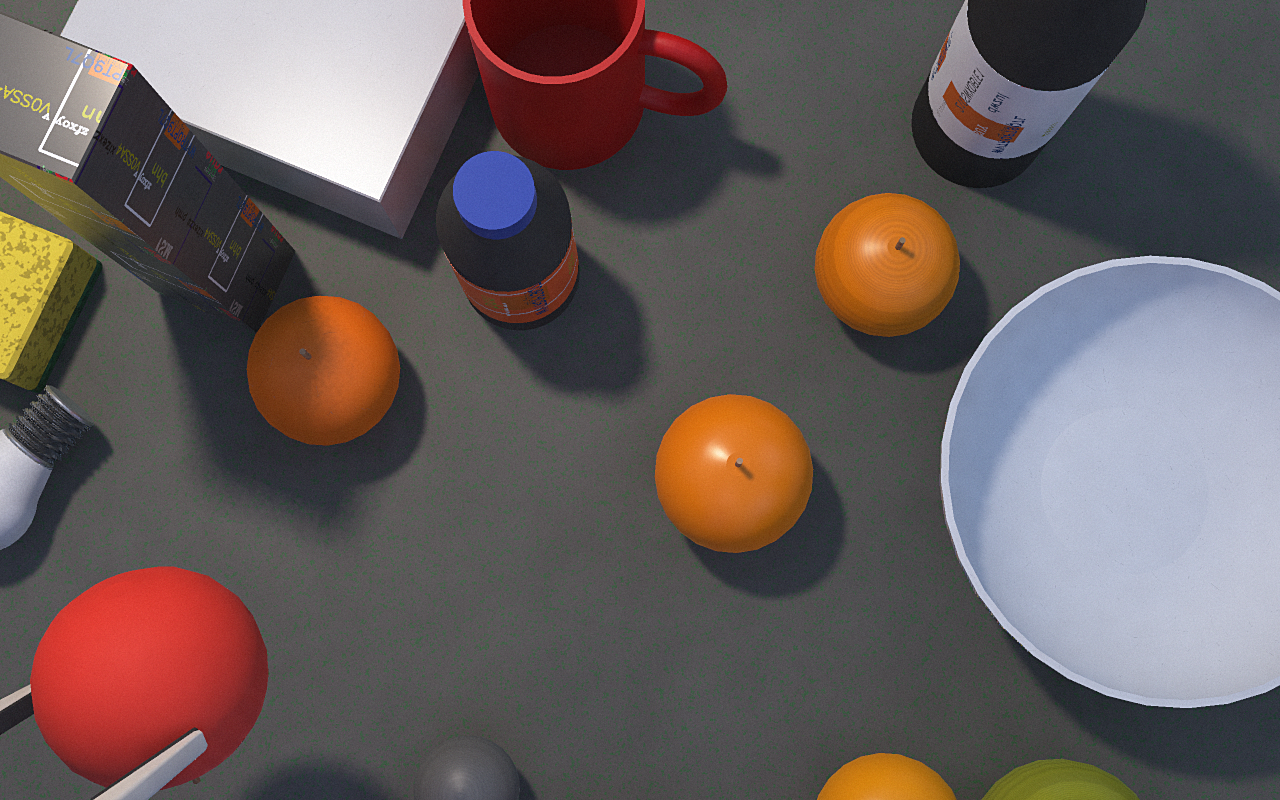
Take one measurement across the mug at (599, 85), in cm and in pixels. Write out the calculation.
Real size ≈ 9.9 cm
Edges: (483, 85), (726, 85)
Apparent size = 726 - 483 = 243 px
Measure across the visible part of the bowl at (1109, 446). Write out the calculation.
Real size ≈ 17.4 cm
Edges: (1109, 260), (1109, 695)
Apparent size = 695 - 260 = 435 px
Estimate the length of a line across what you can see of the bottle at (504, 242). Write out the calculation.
Real size ≈ 5.0 cm
Edges: (453, 268), (569, 210)
Apparent size = √((569 - 453)² + (268 - 210)²) = 130 px
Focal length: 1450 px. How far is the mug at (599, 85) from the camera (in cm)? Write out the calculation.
Distance from the camera = focal length × real size / apparent size = 1450 × 9.9 / 243 = 59.1 cm
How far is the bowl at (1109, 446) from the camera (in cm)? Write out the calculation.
Distance from the camera = focal length × real size / apparent size = 1450 × 17.4 / 435 = 58.0 cm
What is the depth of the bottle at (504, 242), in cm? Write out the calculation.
Distance from the camera = focal length × real size / apparent size = 1450 × 5.0 / 130 = 55.8 cm
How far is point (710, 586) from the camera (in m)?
0.623
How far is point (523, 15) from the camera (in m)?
0.640
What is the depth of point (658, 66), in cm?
66.3
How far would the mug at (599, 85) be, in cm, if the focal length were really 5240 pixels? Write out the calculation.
Distance from the camera = focal length × real size / apparent size = 5240 × 9.9 / 243 = 213.5 cm
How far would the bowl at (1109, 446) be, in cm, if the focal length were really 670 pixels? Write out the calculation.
Distance from the camera = focal length × real size / apparent size = 670 × 17.4 / 435 = 26.8 cm
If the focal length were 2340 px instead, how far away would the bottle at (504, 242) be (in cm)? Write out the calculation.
Distance from the camera = focal length × real size / apparent size = 2340 × 5.0 / 130 = 90.0 cm
